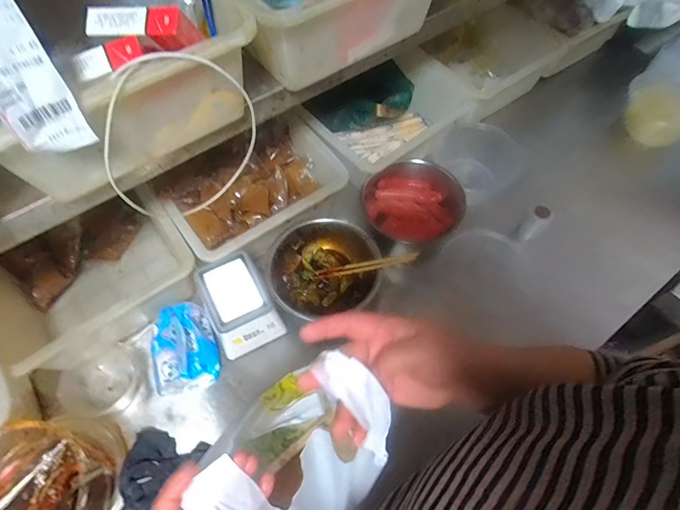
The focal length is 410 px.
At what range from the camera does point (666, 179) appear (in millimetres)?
882

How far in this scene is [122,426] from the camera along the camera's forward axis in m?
0.604

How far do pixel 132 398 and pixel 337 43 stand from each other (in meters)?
0.591

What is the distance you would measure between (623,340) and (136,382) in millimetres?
965

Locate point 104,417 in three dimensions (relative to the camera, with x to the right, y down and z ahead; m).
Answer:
(-0.343, 0.237, 0.593)

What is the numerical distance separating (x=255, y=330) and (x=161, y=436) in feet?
0.652

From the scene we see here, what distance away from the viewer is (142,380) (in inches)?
25.03

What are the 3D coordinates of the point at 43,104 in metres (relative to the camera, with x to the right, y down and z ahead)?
(-0.231, -0.117, 0.317)

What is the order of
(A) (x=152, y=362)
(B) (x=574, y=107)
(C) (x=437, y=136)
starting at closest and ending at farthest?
(A) (x=152, y=362) < (C) (x=437, y=136) < (B) (x=574, y=107)

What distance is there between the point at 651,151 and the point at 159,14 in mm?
992

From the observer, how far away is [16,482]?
0.478 m

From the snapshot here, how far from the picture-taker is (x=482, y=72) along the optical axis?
1025 mm

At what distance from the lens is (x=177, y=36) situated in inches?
14.18

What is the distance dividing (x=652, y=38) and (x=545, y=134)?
1.043 feet

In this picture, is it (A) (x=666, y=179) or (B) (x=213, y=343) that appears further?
(A) (x=666, y=179)

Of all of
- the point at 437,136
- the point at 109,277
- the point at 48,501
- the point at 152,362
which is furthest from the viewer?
the point at 437,136

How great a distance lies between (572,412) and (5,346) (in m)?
0.663

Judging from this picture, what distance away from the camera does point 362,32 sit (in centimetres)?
49.6

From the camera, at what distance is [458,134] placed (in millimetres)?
859

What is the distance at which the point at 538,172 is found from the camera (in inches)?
35.68

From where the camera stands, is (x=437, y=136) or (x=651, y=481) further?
(x=437, y=136)

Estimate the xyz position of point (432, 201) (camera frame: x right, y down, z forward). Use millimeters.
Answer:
(169, -97, 740)

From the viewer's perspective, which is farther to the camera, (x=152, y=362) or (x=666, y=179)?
(x=666, y=179)
